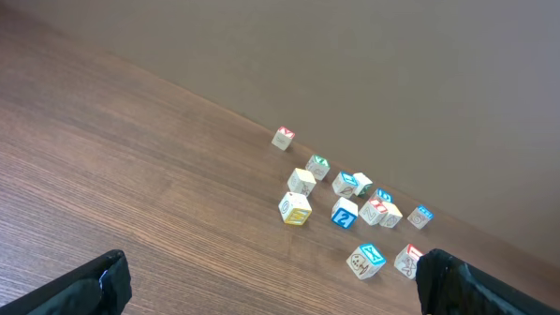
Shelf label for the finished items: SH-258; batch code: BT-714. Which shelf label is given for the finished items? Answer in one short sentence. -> The shelf label is SH-258.
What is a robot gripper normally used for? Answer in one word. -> Grasping
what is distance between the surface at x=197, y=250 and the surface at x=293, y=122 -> about 38.1 cm
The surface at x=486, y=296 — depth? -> about 6.9 cm
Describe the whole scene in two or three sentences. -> A number of small, mostly white blocks with coloured faces are scattered over a brown wood-grain surface. A plain grey-brown background rises behind them, and dark gripper parts show at the lower left and lower right corners.
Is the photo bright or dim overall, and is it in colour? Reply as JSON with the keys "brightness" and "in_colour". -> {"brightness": "dim", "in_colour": true}
